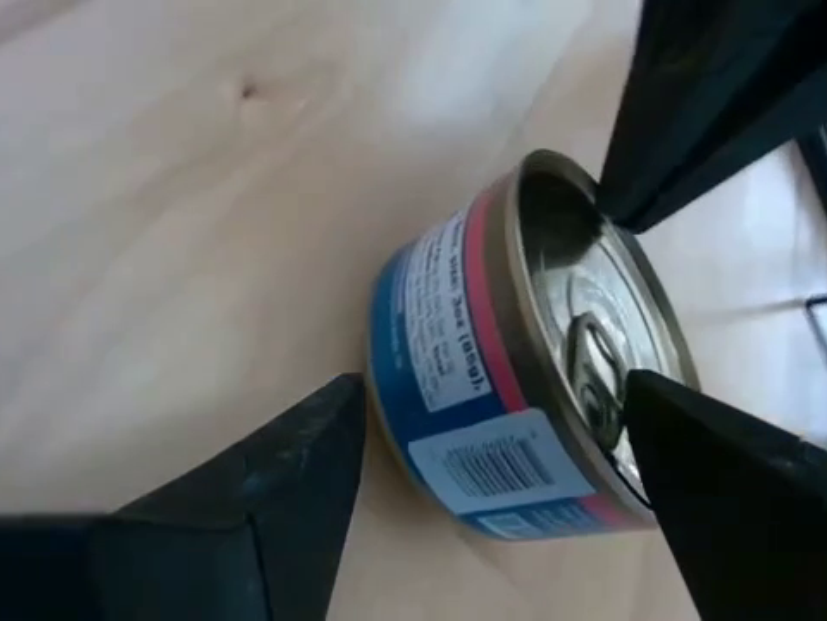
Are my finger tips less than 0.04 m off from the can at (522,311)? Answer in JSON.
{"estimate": true}
